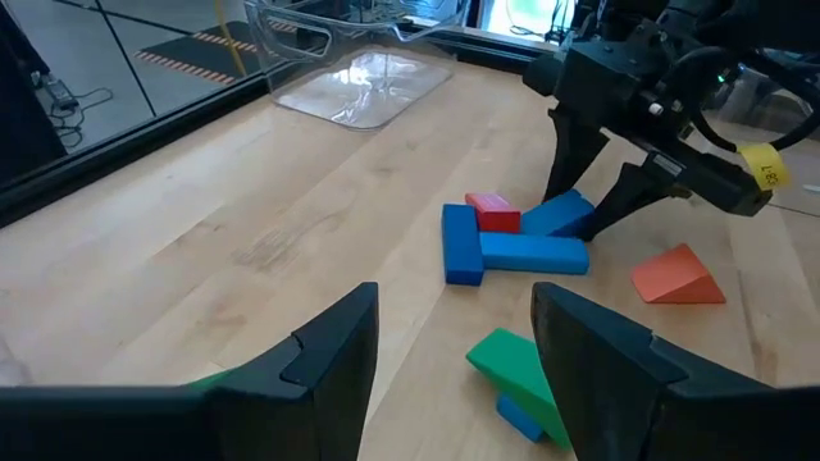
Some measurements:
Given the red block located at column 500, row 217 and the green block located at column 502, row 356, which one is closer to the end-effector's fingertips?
green block
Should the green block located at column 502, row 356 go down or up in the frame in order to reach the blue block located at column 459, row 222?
up
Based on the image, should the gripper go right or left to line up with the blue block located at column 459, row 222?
right
